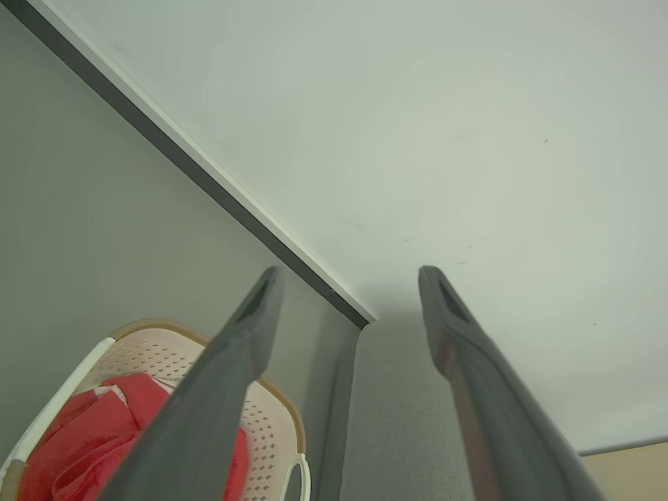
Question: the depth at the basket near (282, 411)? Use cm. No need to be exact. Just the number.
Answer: 48

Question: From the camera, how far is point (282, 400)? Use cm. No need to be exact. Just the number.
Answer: 47

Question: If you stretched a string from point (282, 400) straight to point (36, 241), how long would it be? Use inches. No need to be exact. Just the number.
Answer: 16

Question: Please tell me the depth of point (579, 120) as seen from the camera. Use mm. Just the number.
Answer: 533

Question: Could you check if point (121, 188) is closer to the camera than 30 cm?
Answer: No.

